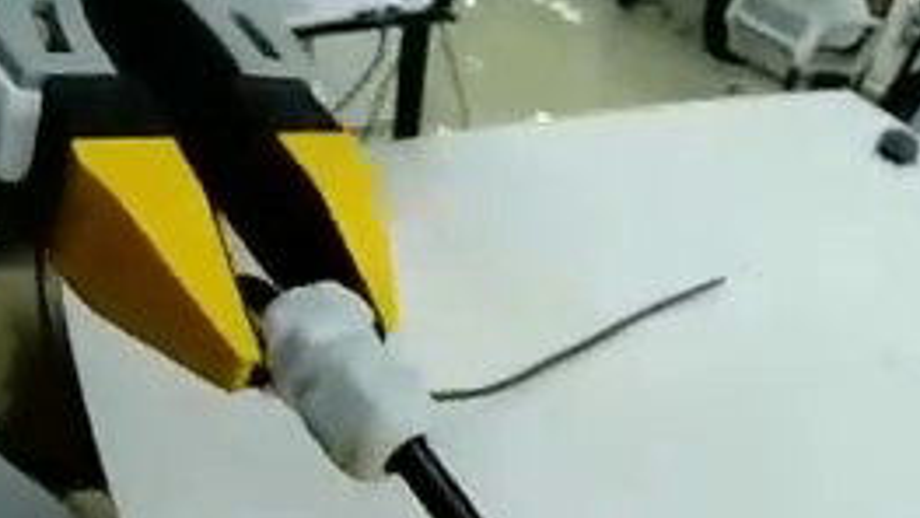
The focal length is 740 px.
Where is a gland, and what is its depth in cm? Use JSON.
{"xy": [348, 376], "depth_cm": 11.0}
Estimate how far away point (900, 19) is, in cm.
300.3
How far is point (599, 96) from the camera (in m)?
2.90
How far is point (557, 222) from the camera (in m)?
0.65
